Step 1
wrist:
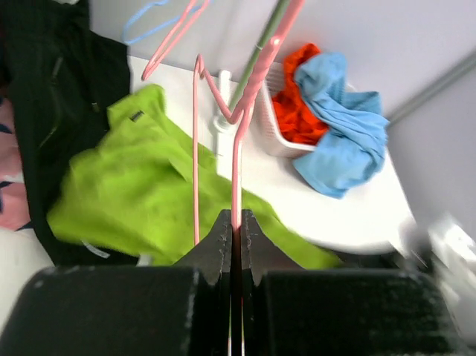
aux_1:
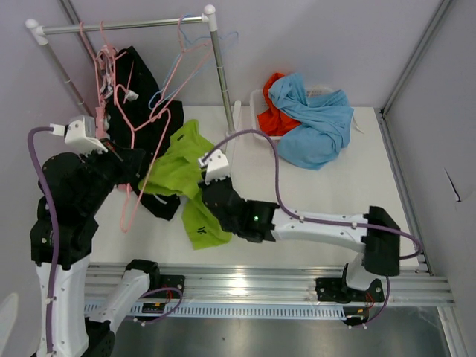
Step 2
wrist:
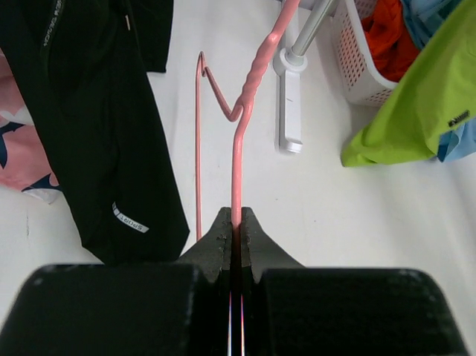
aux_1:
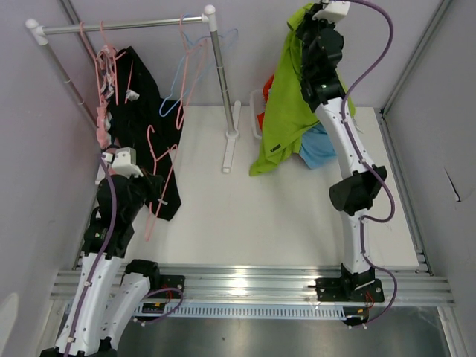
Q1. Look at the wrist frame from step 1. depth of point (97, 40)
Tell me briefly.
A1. Depth: 63.4 cm.

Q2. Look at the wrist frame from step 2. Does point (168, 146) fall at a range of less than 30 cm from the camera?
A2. no

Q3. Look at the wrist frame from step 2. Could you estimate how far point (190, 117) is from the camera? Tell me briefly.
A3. It's roughly 43.6 cm from the lens.

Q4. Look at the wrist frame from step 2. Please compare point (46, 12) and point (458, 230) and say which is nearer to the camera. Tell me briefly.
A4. Point (46, 12), by the look of it.

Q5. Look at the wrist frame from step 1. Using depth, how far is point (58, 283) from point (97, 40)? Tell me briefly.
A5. I get 74.8 cm.

